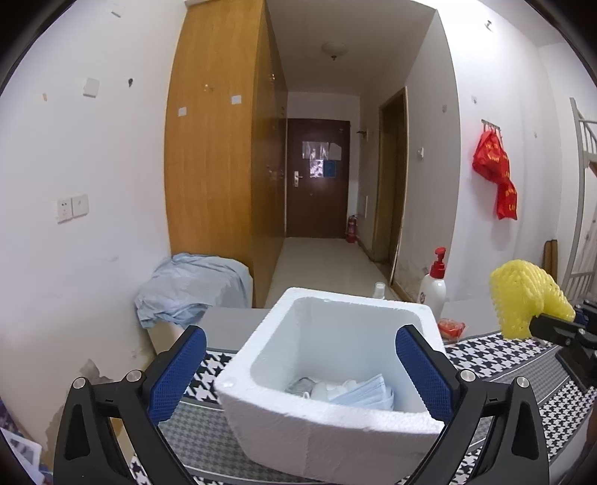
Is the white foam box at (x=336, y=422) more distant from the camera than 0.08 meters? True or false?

True.

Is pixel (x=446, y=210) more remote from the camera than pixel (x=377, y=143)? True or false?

False.

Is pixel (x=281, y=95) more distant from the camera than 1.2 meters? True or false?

True.

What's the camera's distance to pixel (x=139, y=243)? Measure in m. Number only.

1.04

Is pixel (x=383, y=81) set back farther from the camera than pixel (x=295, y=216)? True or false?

False.

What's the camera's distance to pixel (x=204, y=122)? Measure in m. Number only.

1.11

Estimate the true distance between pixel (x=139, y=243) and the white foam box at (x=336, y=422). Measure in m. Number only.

1.31

